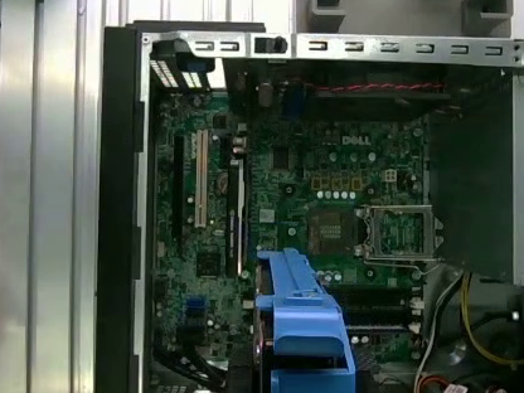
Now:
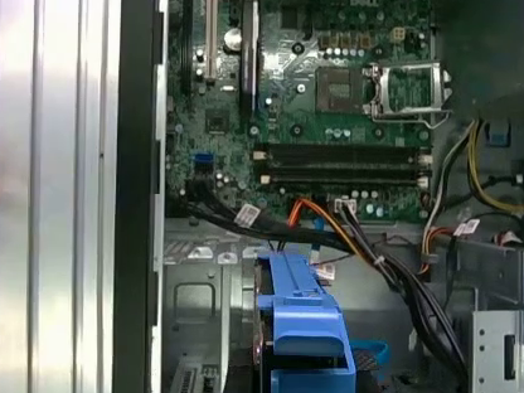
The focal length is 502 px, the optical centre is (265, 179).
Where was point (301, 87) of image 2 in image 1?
[292, 230]
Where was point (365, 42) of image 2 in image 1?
[357, 183]
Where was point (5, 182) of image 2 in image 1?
[3, 323]
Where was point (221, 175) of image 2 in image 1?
[212, 321]
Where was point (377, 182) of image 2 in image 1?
[367, 328]
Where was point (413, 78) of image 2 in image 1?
[406, 217]
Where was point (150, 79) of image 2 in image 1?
[127, 299]
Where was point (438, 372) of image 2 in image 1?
out of view
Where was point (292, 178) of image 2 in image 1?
hidden
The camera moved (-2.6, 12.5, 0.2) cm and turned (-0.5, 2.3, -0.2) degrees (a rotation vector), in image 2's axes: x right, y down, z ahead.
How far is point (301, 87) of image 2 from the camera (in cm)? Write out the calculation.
In image 1: (292, 230)
Lens distortion: small
Without the rotation = (292, 230) rotated by (0.5, -2.3, 0.2) degrees = (272, 226)
Parallax in y = 226 - 87 = 139 px
Pixels from centre = 226 - 179 = 47 px
Depth = (focal length * move down - pixels from centre * move ahead) / parallax = (502 * 12.5 - 47 * 0.2) / 139 = (6275 - 9.4) / 139 = 6265.6 / 139 = 45.1 cm
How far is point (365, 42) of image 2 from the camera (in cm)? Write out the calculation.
In image 1: (357, 183)
Lens distortion: small
Without the rotation = (357, 183) rotated by (0.5, -2.3, 0.2) degrees = (336, 179)
Parallax in y = 179 - 42 = 137 px
Pixels from centre = 179 - 179 = 0 px
Depth = (focal length * move down - pixels from centre * move ahead) / parallax = (502 * 12.5 - 0 * 0.2) / 137 = (6275 - 0) / 137 = 6275 / 137 = 45.8 cm
